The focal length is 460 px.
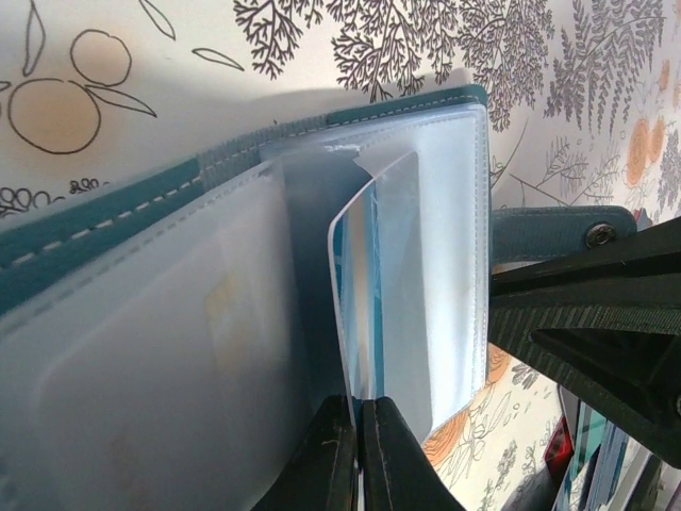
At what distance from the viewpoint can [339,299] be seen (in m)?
0.090

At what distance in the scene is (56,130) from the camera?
0.067 m

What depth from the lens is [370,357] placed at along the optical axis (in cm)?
10.2

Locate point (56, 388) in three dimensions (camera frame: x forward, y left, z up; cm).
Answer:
(6.5, 4.0, -1.8)

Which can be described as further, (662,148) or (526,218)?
(662,148)

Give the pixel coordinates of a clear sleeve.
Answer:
(430, 266)

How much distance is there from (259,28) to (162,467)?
3.12 inches

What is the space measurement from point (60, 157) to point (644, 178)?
1.064 ft

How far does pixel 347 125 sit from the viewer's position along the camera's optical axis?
101mm

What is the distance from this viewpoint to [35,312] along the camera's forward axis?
64mm

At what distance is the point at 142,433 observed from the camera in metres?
0.073

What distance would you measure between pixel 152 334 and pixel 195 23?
5.2cm

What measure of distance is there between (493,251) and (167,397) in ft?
0.387

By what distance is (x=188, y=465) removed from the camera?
0.080 metres

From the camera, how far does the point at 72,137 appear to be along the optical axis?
69 mm

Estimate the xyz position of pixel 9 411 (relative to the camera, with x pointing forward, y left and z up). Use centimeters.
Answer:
(6.1, 4.4, -2.1)

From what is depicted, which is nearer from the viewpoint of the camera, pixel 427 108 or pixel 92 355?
pixel 92 355

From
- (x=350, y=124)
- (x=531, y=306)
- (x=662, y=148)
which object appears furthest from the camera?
(x=662, y=148)
